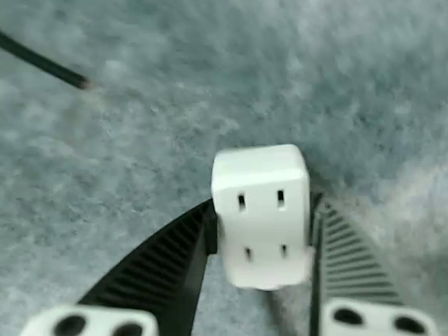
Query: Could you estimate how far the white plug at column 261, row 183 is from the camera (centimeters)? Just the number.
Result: 10.7
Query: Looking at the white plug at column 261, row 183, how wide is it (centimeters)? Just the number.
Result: 2.9
